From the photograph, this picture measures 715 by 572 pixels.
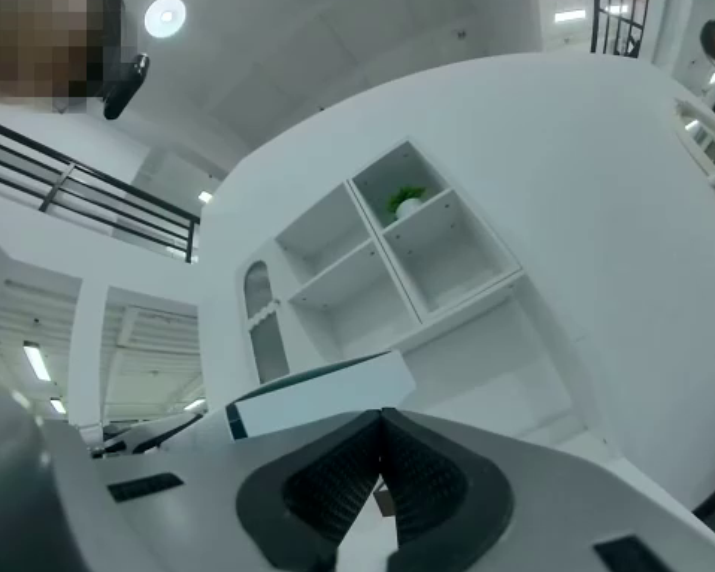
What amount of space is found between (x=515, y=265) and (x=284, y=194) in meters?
1.45

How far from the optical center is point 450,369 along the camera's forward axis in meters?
0.69

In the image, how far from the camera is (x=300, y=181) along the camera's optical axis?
4.646 ft

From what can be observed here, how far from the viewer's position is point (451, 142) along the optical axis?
918 mm

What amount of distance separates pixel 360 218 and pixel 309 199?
45.5cm

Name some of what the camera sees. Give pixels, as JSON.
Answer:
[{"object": "panel", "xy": [314, 393]}]

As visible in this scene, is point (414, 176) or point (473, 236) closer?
point (473, 236)

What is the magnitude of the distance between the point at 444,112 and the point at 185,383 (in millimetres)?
5139

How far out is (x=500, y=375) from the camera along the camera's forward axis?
1.976ft

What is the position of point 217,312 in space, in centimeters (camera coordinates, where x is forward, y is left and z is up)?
(154.5, 104.3, -18.9)

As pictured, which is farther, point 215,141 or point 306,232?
point 215,141

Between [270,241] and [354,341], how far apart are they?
55.9 centimetres

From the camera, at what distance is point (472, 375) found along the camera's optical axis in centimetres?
64.7

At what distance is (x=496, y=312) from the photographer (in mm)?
662

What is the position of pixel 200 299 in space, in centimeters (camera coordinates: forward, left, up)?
(176.5, 135.6, -10.3)

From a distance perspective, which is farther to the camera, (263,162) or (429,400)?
(263,162)

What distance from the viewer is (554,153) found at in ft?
2.15

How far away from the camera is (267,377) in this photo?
0.78m
